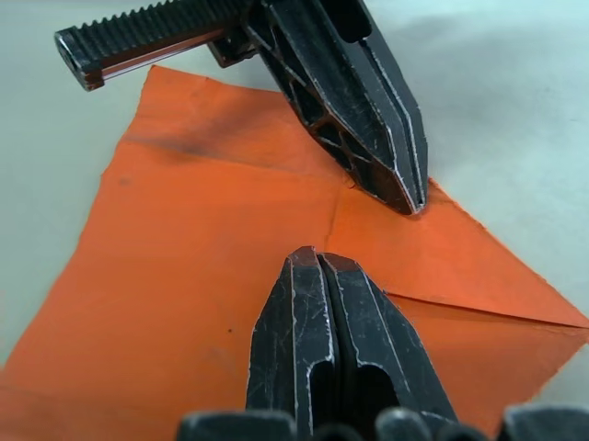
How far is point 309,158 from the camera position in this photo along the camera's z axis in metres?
0.13

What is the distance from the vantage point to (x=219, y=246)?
10.8cm

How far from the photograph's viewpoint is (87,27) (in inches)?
3.93

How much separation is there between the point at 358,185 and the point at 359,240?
18 mm

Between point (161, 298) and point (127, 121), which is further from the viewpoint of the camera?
point (127, 121)

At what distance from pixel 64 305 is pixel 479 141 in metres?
0.14

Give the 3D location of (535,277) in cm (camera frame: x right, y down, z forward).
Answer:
(7.0, 1.7, 10.3)

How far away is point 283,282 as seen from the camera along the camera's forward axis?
3.00 inches

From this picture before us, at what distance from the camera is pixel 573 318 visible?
9.8cm

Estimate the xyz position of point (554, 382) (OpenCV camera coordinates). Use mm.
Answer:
(65, 41, 89)

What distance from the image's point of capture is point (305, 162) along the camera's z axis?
0.411 ft

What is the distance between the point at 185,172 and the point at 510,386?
0.11m

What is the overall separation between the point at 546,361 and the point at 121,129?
0.517 ft

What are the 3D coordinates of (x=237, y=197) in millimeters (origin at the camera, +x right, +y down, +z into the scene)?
(-18, -7, 117)

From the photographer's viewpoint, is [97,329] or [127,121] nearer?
[97,329]

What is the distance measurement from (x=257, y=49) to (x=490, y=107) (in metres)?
0.09

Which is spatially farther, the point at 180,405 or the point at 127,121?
the point at 127,121

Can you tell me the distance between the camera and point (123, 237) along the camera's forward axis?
0.363ft

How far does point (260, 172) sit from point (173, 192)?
30 millimetres

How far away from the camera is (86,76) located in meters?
0.10

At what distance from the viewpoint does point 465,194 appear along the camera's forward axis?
0.387 feet
